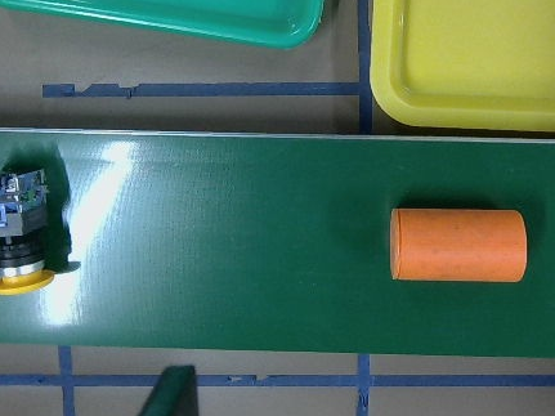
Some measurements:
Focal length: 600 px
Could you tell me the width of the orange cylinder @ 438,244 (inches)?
1.7 in
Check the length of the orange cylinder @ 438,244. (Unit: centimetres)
8.3 cm
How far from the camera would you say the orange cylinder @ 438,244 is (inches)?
14.7 in
